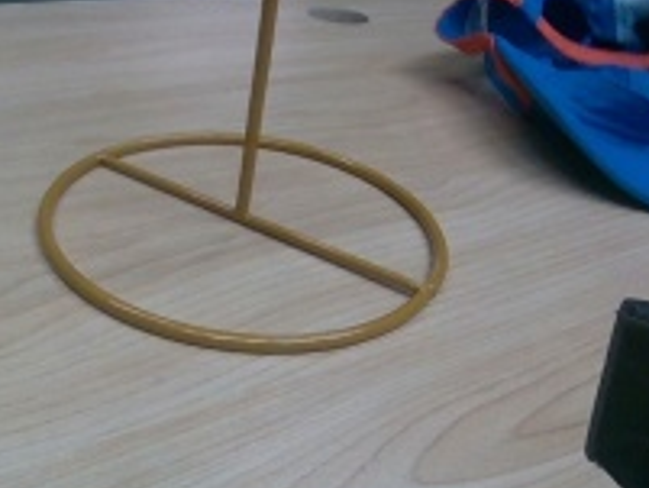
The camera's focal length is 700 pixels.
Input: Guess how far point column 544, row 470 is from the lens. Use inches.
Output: about 7.7in
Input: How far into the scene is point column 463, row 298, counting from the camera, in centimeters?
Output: about 26.2cm
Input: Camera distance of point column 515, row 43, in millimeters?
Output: about 451mm
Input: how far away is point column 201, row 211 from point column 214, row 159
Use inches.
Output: about 2.0in
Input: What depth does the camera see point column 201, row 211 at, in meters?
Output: about 0.282m
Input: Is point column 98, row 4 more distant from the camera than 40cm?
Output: yes
